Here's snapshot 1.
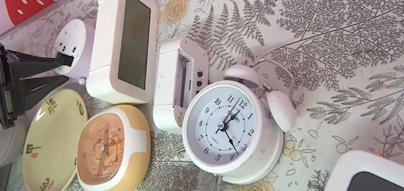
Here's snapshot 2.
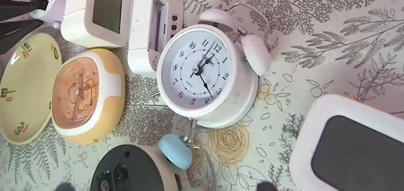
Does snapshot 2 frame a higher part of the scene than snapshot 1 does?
No

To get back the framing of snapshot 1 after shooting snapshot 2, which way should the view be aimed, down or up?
Up

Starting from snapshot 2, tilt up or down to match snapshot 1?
Up

